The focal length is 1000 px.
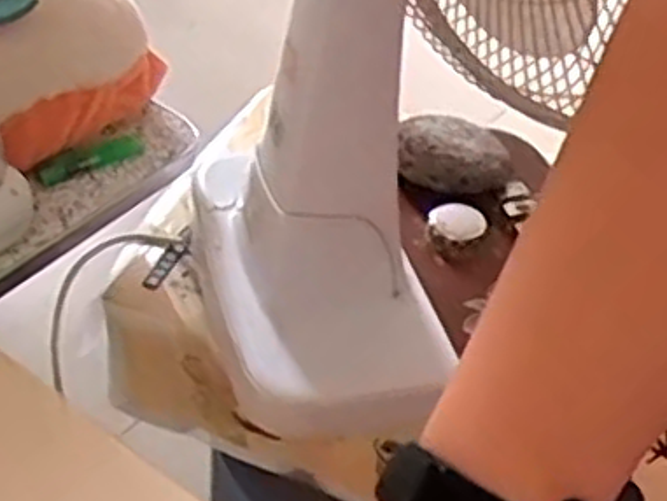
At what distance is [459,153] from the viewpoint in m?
0.724

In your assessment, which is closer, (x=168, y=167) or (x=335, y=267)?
(x=335, y=267)

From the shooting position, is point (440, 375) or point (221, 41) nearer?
point (440, 375)

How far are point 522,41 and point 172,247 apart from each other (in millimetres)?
316

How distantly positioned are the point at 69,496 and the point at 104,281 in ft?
0.844

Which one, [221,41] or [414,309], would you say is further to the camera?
[221,41]

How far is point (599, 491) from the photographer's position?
1.014 ft

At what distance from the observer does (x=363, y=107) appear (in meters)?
0.572

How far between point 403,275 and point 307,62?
5.78 inches

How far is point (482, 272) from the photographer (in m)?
0.713

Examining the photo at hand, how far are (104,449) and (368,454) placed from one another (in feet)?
0.696

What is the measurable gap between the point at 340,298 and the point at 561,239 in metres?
0.313

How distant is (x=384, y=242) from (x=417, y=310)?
48 millimetres

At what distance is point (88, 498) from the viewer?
52.0cm

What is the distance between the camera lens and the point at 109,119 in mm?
653

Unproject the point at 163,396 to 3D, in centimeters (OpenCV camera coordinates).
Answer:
(-12.4, 10.7, 71.8)

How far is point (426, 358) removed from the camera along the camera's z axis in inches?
24.74

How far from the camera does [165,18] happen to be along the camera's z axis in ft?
5.954

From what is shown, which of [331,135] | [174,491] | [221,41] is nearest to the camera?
[174,491]

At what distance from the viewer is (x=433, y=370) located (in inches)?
24.75

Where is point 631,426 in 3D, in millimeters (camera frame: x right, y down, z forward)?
(88, 52, 309)

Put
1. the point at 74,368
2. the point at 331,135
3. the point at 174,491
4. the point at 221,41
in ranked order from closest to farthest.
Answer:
the point at 174,491 → the point at 331,135 → the point at 74,368 → the point at 221,41

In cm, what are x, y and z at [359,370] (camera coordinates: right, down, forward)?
(1.6, 7.4, 62.3)
